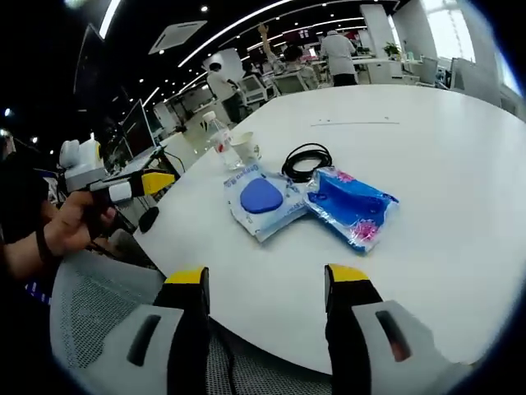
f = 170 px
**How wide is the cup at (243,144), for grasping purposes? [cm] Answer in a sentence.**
I'd put it at 5.1 cm.

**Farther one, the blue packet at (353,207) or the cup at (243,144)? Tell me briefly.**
Probably the cup.

